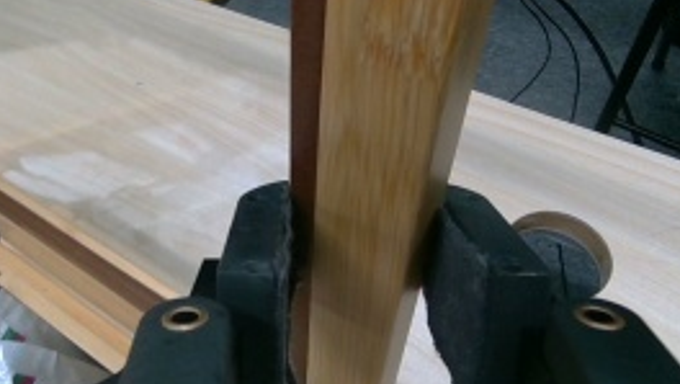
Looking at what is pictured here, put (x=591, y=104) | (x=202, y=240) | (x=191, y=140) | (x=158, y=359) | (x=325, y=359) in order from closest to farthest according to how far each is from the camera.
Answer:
(x=158, y=359), (x=325, y=359), (x=202, y=240), (x=191, y=140), (x=591, y=104)

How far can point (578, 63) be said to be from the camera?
1245 mm

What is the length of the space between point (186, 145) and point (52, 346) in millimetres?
165

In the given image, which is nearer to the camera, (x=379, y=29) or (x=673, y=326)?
(x=379, y=29)

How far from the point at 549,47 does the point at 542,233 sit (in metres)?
1.114

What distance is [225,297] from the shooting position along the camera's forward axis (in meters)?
0.072

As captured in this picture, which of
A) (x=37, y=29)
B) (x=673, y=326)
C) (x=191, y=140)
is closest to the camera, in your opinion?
(x=673, y=326)

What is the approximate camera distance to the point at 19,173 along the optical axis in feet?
1.074

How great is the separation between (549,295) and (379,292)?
2.8 centimetres

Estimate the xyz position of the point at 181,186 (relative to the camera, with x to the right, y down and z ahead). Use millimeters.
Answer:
(-90, -3, 314)

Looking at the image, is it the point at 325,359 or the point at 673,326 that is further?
the point at 673,326

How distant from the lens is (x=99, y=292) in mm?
184

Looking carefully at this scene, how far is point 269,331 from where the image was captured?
0.241ft

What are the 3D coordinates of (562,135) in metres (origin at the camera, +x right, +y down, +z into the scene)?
(0.124, -0.032, 0.320)

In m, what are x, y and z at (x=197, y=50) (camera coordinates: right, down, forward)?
(-0.100, -0.098, 0.383)

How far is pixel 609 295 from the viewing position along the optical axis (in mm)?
262

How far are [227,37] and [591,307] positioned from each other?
35.7 cm

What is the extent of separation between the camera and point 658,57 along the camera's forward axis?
3.860ft

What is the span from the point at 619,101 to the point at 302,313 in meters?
0.895

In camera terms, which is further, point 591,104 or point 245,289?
point 591,104

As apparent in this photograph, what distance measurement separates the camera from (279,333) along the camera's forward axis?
7.4 cm

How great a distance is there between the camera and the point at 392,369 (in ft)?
0.378

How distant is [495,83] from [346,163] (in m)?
1.217
